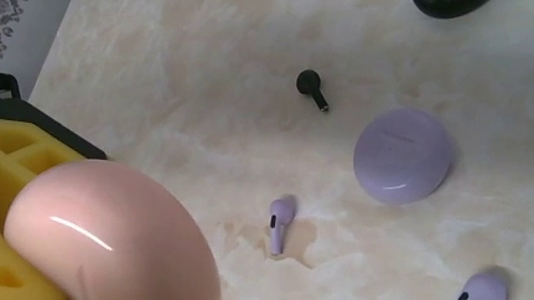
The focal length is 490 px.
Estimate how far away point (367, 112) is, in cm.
28.3
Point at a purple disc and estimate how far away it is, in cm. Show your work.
Pixel: (405, 149)
Edges: (367, 192), (438, 121)
Size in the image = sqrt((438 - 367)^2 + (192 - 121)^2) = 100 px
Real size ≈ 4.8 cm
Distance from the camera = focal length * real size / size in the image = 490 * 4.8 / 100 = 23.5 cm
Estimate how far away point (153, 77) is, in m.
0.46
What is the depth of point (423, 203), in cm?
24.2
